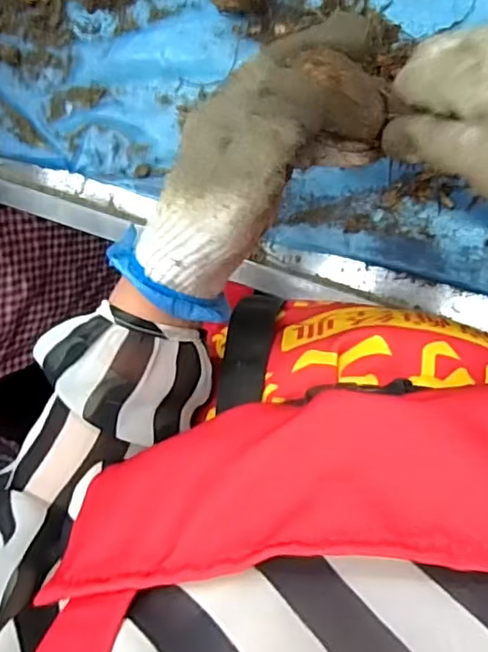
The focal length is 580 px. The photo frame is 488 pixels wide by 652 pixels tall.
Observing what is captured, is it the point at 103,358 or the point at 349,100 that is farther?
the point at 103,358

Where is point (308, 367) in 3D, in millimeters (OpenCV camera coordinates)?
(37, 22, 332)

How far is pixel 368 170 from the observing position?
1.397ft

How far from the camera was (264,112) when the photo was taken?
0.270 m

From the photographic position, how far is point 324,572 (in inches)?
7.79

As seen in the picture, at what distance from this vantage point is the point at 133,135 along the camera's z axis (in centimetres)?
47.2

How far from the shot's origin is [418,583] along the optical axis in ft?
0.613

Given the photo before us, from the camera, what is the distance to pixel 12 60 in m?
0.492

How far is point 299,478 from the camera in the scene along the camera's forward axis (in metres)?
0.218

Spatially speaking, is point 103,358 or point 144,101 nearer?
point 103,358

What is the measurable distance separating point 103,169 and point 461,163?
32.5 cm

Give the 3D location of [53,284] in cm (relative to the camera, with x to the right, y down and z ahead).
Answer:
(-19.6, -4.7, 64.0)

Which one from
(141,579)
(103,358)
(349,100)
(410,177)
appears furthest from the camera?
(410,177)

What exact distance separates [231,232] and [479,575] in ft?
0.594

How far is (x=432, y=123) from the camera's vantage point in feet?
0.862

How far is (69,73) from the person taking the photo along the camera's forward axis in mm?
484

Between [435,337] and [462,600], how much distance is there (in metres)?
0.175

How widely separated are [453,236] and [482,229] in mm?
22

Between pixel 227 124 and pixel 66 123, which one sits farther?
pixel 66 123

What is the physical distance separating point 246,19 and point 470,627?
41.8 centimetres

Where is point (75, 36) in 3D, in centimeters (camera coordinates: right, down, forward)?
(-13.8, -24.1, 47.5)

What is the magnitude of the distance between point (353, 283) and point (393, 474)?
0.258 meters

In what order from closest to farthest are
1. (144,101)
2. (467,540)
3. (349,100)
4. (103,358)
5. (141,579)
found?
1. (467,540)
2. (141,579)
3. (349,100)
4. (103,358)
5. (144,101)
